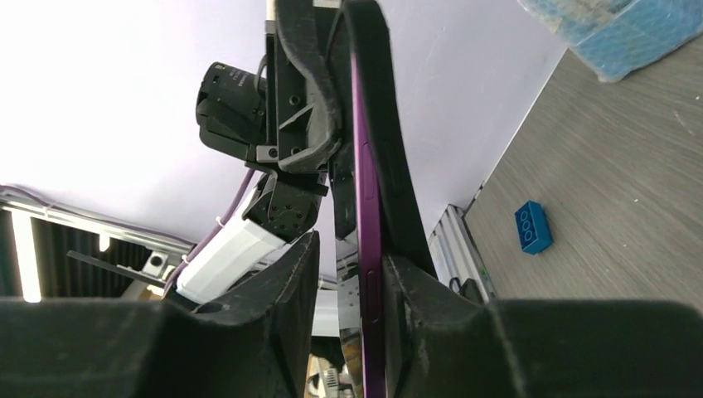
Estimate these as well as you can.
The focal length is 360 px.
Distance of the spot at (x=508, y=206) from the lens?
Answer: 21.9 inches
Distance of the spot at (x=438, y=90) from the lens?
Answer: 25.2 inches
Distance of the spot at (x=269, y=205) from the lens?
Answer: 13.3 inches
